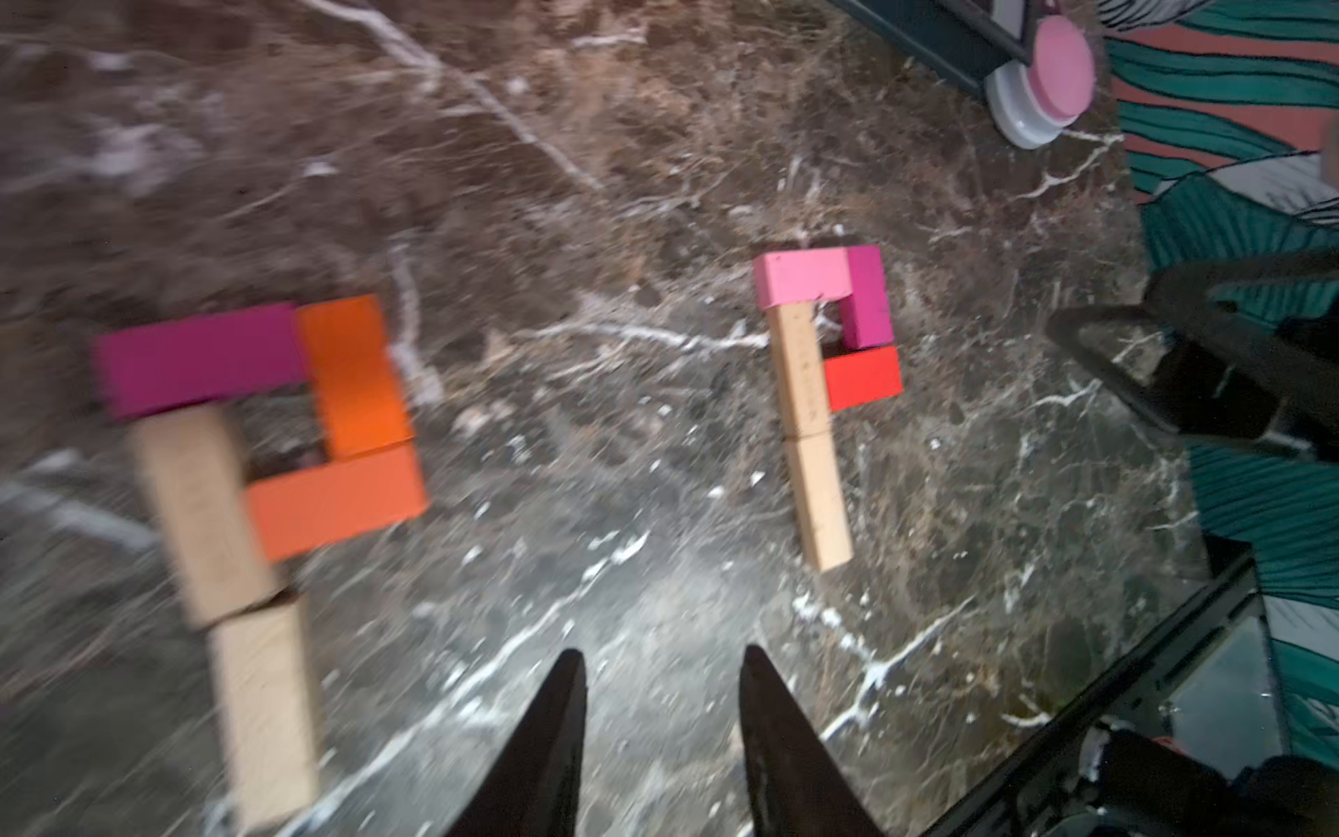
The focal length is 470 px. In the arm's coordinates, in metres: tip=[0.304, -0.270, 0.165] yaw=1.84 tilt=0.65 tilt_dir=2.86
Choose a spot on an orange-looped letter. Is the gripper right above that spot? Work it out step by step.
Orange-looped letter: at (196, 506)
Going straight down, the gripper lands at: (545, 537)
Offset right in the image: about -0.132 m
Offset up in the image: about 0.022 m
Image right, in the arm's axes = (cos(yaw), sin(yaw)) = (cos(1.84), sin(1.84)) = (-0.266, 0.964)
Image up, in the arm's axes = (-sin(yaw), cos(yaw)) = (-0.964, -0.266)
Move = offset right * image right + offset up * image up = -0.132 * (-0.266, 0.964) + 0.022 * (-0.964, -0.266) = (0.014, -0.133) m
Target = tip + move = (0.304, -0.270) + (0.014, -0.133) = (0.318, -0.403) m
Distance to move = sqrt(0.014^2 + (-0.133)^2) = 0.134 m
Lined up (within 0.02 m)? 0.134 >= 0.02, so no
